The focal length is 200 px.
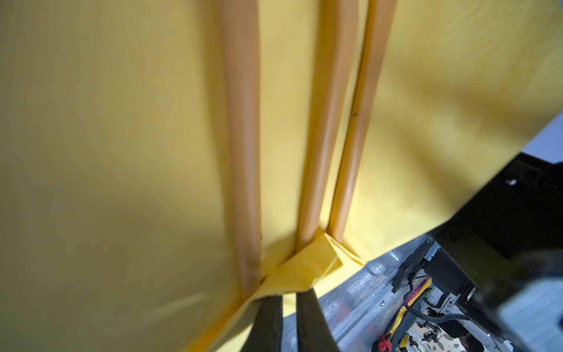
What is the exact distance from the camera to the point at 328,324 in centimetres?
19.8

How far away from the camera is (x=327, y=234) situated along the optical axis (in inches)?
3.77

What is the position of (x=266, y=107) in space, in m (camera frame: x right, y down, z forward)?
(-0.005, -0.016, 0.053)

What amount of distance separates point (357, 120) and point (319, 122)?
0.016 m

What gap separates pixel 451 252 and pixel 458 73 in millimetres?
99

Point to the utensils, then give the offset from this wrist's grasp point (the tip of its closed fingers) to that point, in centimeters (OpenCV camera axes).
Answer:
(244, 152), offset (-1.0, -5.6, -4.1)

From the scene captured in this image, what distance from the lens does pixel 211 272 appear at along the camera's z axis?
0.229 ft

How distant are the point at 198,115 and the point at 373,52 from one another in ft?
0.179

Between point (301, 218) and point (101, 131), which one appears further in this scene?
point (301, 218)

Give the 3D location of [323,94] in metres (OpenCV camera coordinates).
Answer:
(0.012, -0.023, 0.061)

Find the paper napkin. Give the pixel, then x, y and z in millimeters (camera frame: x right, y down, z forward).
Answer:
[121, 152], at (-34, -4, 42)

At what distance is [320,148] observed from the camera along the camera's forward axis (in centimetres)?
6.9

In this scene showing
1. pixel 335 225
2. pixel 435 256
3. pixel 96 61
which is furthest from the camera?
pixel 435 256

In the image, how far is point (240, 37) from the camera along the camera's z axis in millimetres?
42

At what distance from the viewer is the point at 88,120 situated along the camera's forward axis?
0.123 feet

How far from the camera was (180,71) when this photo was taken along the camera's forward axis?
4.1 cm

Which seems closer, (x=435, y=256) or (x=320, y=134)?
(x=320, y=134)

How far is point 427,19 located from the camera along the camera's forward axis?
63 mm

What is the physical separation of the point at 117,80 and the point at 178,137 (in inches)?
0.54
